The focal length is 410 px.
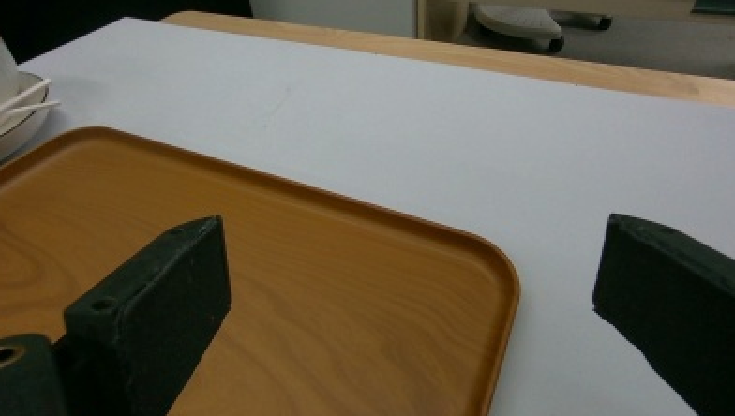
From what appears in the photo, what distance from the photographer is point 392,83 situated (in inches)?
15.11

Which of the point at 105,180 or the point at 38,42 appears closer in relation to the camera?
the point at 105,180

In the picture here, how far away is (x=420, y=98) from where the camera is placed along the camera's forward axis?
0.36 meters

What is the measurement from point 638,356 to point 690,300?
0.450 feet

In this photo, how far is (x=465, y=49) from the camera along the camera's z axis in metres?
0.45

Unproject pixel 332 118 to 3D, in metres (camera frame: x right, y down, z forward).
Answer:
(-0.029, -0.076, 0.348)

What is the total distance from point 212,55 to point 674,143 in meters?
0.45

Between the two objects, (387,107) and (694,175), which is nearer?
(694,175)

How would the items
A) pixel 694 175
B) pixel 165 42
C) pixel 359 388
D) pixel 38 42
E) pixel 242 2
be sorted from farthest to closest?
pixel 242 2
pixel 38 42
pixel 165 42
pixel 694 175
pixel 359 388

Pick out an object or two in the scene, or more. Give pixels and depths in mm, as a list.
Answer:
- plate (10, 126): 321 mm

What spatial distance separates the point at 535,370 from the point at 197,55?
0.47m

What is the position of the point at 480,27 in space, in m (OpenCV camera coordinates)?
(0.490, -0.782, 1.739)

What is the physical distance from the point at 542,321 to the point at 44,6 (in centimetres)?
137.7

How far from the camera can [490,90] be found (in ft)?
1.18

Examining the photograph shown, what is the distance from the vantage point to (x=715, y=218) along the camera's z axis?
238 millimetres

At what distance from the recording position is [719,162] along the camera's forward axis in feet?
0.89

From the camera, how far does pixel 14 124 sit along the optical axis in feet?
1.06

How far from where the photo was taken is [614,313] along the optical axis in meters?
0.09
